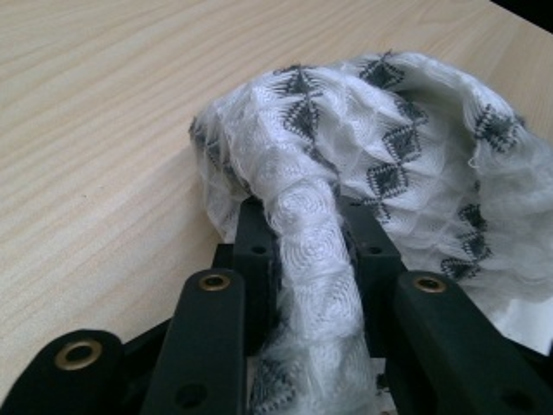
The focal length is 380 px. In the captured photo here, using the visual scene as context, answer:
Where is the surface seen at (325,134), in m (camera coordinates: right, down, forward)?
(0.013, -0.019, 0.099)

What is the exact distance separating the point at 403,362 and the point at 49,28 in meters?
0.22

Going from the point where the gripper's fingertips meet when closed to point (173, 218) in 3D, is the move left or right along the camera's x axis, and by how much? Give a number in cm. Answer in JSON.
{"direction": "left", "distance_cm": 4.7}

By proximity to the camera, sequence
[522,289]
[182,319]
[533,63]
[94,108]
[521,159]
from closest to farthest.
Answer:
[182,319] → [521,159] → [522,289] → [94,108] → [533,63]

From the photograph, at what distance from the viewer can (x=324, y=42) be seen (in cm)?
25.3

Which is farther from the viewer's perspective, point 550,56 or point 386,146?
point 550,56

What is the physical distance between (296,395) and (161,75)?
6.73 inches

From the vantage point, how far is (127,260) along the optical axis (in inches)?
5.04

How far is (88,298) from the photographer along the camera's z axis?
11.8 centimetres

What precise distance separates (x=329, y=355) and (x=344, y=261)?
0.063 ft

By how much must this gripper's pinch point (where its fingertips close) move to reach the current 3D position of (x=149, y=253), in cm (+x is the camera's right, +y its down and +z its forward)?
(-5.2, 0.9, 1.8)

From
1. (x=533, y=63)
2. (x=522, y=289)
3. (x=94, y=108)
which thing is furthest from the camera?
(x=533, y=63)

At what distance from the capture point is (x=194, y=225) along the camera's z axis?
0.14m

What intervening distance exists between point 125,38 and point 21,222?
12.1 centimetres

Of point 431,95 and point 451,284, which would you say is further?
point 431,95

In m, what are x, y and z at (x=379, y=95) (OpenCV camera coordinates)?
(0.027, -0.029, 0.099)

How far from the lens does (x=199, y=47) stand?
212mm

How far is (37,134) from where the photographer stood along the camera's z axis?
0.488ft

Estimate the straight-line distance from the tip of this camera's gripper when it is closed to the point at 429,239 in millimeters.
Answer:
39

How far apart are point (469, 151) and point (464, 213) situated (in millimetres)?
18

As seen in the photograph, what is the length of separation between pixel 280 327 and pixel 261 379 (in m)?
0.01

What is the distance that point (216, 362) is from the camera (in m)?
0.05

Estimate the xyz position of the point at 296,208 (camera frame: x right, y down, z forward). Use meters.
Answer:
(0.004, 0.000, 0.084)

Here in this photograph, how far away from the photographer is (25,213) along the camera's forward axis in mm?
128

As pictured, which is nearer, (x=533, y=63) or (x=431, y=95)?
(x=431, y=95)

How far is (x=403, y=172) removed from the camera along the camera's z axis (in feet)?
0.34

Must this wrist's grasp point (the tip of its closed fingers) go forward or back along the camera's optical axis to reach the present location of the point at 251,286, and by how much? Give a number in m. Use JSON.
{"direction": "back", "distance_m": 0.036}
